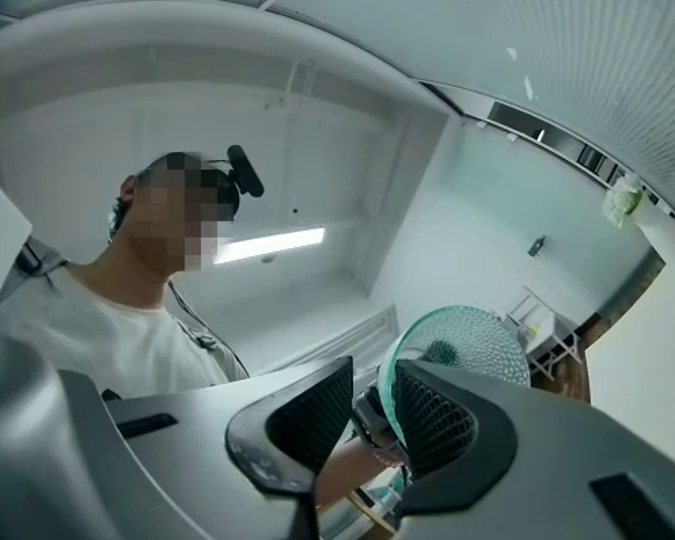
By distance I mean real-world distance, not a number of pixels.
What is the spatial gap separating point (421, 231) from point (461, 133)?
120.6 centimetres

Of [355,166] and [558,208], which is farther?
[355,166]

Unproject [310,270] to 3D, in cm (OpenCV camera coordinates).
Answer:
(-45.3, 1.3, 342.9)

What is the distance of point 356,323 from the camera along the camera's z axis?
271.1 centimetres

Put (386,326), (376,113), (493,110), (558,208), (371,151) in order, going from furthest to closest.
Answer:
(386,326), (371,151), (376,113), (493,110), (558,208)

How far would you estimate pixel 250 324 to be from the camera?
283.1 cm

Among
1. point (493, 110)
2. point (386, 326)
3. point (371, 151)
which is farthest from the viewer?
point (386, 326)

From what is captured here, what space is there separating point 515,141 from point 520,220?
0.740 metres

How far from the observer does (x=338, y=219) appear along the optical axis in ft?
9.849

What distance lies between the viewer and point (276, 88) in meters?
1.570

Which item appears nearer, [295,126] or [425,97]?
[425,97]

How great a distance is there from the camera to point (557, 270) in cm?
121.4

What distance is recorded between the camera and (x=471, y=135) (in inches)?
59.46

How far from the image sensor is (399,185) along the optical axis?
2.426 meters

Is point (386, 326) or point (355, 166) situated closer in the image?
point (355, 166)

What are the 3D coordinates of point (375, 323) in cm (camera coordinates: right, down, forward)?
(57.3, 83.6, 308.1)

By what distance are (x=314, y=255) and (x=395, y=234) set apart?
1.333 meters

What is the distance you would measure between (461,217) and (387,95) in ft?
5.865

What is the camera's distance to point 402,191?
95.31 inches

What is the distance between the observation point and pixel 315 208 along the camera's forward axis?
276.4 centimetres

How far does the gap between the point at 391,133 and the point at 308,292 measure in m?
2.681

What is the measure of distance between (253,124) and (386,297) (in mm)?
2884

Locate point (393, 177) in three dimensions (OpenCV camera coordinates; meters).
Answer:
(0.715, -1.238, 2.481)
